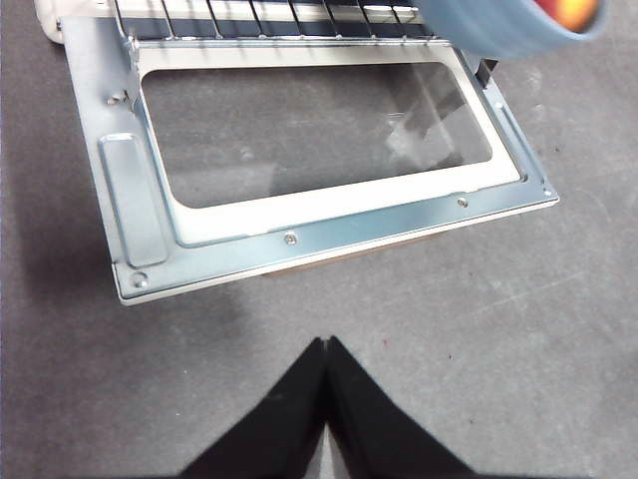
For this image, determine the depth of the table at column 498, row 330.

I'd estimate 319 mm.

For this image, determine the depth of the door at column 310, row 150.

I'd estimate 324 mm.

For this image, determine the depth of the surface at column 91, row 366.

I'd estimate 225 mm.

For this image, determine the depth of the surface at column 335, row 384.

I'd estimate 93 mm.

For this image, determine the depth of the surface at column 592, row 103.

I'd estimate 475 mm.

